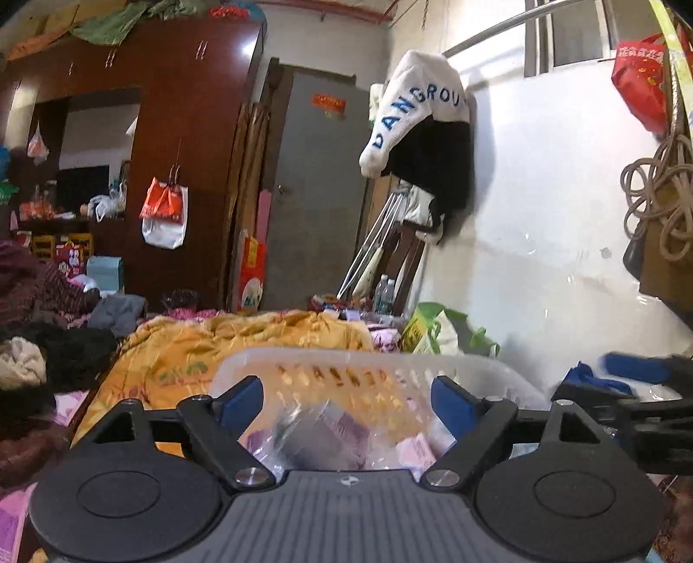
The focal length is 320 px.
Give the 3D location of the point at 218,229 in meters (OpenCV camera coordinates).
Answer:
(-0.889, -0.552, 2.089)

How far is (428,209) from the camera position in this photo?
124.3 centimetres

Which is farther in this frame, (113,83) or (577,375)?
(113,83)

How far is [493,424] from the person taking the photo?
0.082 meters

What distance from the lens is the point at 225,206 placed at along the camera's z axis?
2058 mm

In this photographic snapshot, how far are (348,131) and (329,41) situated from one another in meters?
0.980

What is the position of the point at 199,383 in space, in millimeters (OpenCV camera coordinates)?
(-398, 202, 796)

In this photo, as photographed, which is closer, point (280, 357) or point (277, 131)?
point (280, 357)

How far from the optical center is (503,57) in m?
0.910

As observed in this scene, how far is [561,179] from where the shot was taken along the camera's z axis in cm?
75.2

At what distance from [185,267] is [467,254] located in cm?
185.3

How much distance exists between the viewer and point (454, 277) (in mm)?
1318

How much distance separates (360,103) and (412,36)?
741 millimetres

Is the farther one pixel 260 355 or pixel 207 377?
pixel 207 377

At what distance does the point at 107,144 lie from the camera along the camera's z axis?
1.932 metres

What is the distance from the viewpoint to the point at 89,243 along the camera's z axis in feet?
5.888

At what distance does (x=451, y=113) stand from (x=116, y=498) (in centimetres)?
147.7
